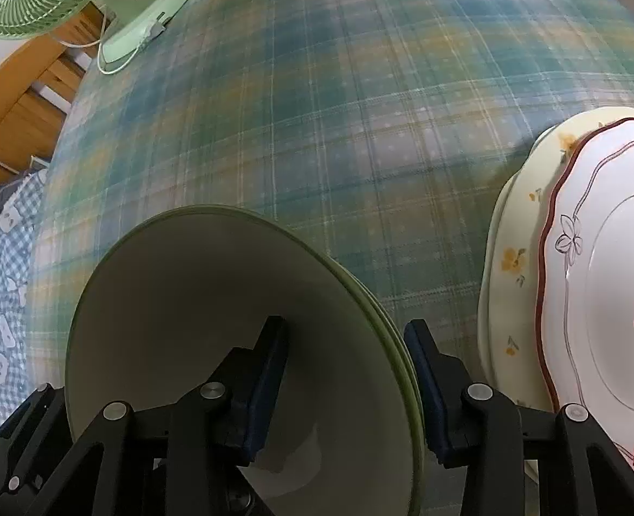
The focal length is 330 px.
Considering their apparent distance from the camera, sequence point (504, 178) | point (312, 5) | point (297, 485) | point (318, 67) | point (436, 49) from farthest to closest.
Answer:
point (312, 5) → point (318, 67) → point (436, 49) → point (504, 178) → point (297, 485)

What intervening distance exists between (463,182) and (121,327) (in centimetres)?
18.1

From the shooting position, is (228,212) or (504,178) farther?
(504,178)

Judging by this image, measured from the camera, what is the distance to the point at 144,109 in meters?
0.28

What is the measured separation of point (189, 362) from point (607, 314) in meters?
0.19

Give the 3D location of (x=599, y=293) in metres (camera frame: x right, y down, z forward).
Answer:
(0.126, 0.018, 0.110)

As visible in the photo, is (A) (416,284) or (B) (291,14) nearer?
(A) (416,284)

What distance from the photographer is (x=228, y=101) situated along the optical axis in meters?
0.24

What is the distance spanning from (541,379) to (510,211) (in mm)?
69

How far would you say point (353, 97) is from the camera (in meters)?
0.20

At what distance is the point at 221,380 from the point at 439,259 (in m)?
0.12

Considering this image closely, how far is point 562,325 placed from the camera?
9.7 centimetres

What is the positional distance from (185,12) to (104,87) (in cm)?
14.2

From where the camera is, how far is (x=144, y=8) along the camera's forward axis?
32.7 centimetres

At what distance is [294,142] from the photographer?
20.9cm

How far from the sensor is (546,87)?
164 mm

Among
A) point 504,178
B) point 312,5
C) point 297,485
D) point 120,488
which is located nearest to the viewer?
point 120,488

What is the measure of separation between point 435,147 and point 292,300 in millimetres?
132

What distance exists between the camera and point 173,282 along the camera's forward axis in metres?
0.11

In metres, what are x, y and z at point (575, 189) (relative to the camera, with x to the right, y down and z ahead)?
(0.104, -0.027, 0.103)

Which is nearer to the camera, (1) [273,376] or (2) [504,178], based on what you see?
(1) [273,376]

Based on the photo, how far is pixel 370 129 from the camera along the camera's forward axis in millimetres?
195

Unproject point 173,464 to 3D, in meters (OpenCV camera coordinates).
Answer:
(-0.030, 0.042, 0.054)
